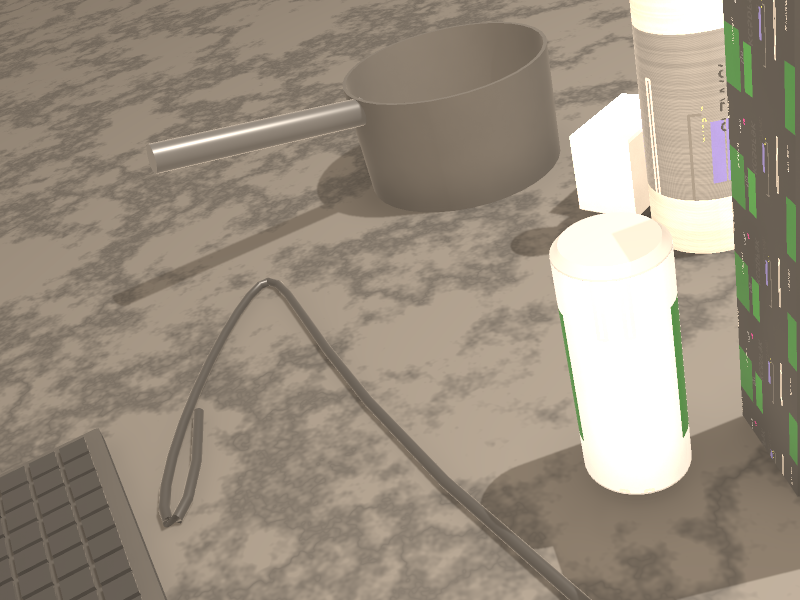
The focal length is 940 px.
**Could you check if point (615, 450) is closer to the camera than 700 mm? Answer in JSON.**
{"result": true}

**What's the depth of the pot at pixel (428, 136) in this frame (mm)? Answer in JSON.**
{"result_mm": 718}

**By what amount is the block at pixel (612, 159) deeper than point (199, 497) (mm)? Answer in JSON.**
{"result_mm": 124}

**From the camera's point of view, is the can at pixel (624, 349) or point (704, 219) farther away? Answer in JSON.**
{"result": "point (704, 219)"}

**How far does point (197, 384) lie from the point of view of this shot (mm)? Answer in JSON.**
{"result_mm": 620}

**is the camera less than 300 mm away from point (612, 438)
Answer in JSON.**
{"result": false}

